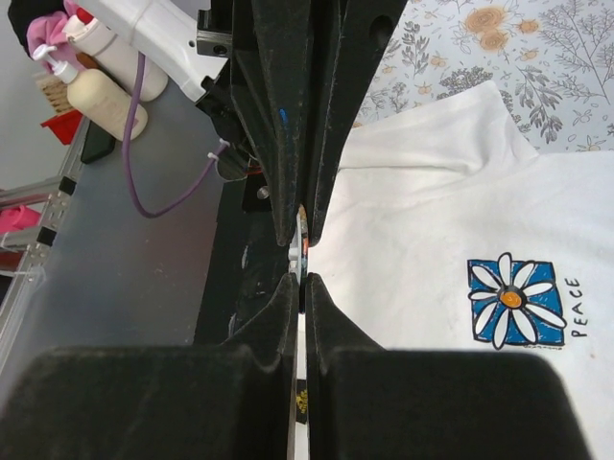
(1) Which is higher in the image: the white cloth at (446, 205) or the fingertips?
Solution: the white cloth at (446, 205)
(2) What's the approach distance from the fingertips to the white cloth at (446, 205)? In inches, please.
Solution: 7.5 in
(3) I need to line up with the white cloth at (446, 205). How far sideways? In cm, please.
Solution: 14.3 cm right
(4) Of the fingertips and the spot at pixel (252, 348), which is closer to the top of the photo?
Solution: the fingertips
